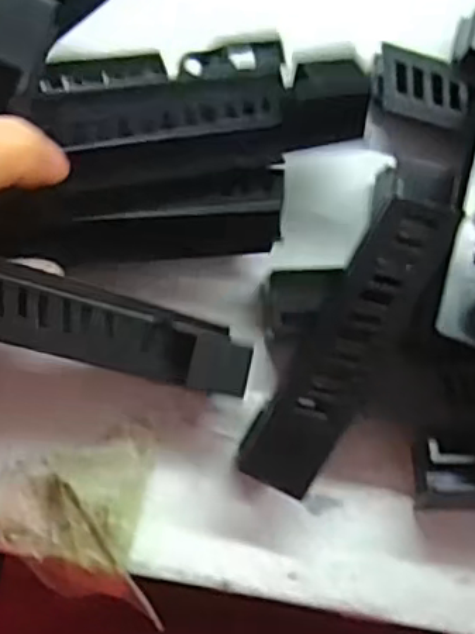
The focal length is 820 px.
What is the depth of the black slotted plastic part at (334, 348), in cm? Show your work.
Edges: (428, 205), (266, 484)
Real size ≈ 9.7 cm
Apparent size = √((428 − 266)² + (484 − 205)²) = 323 px
Depth = focal length × real size ÷ apparent size = 820 × 9.7 ÷ 323 = 24.6 cm
